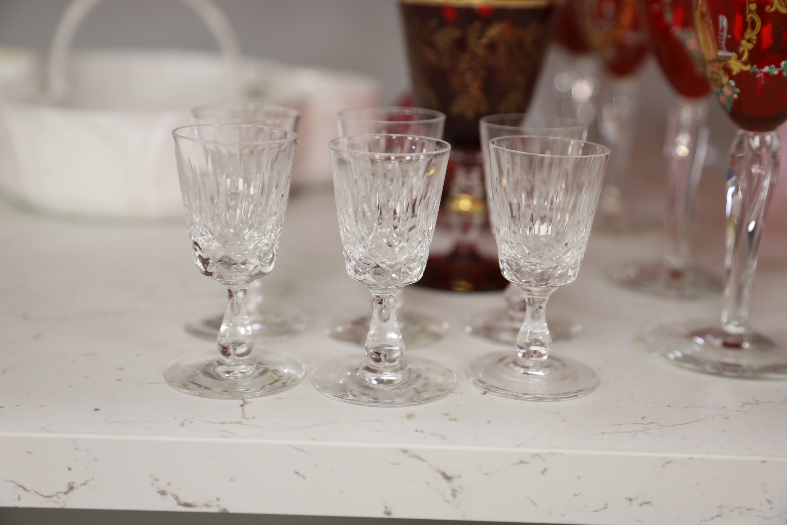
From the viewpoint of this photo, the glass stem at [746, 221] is 492 mm away.
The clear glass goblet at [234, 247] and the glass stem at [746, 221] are 195 mm apart.
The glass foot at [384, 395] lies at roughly 453 mm from the camera.
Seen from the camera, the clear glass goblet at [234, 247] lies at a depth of 447 mm.
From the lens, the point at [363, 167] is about 436 mm away.
